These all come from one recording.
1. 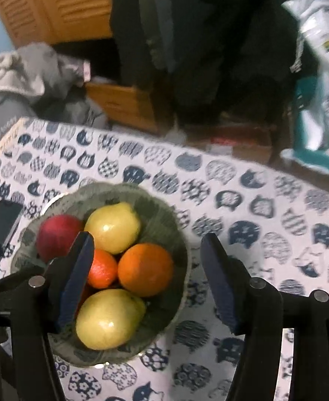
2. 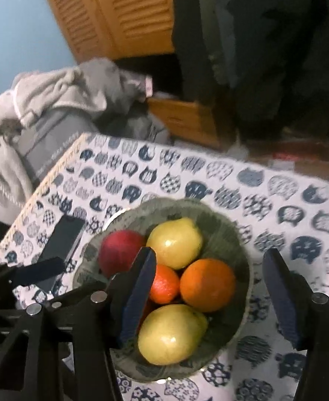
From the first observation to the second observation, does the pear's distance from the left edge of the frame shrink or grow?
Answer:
grow
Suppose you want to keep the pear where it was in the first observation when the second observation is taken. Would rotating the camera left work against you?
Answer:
yes
